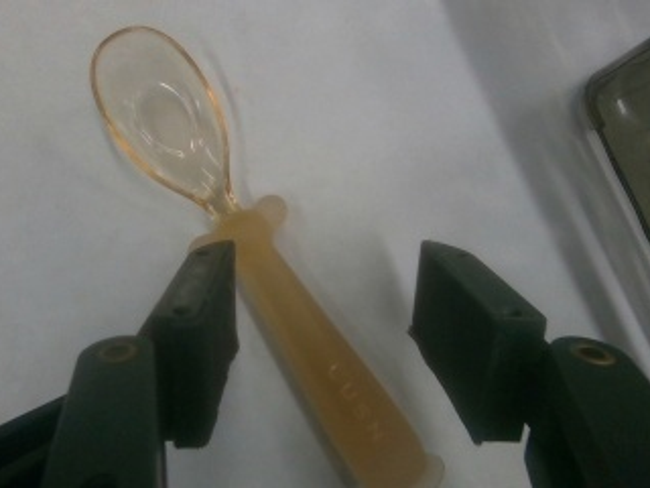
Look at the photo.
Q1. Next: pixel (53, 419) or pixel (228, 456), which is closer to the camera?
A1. Pixel (53, 419)

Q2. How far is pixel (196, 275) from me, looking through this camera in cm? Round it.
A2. 8 cm

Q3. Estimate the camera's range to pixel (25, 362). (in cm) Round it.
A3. 11 cm

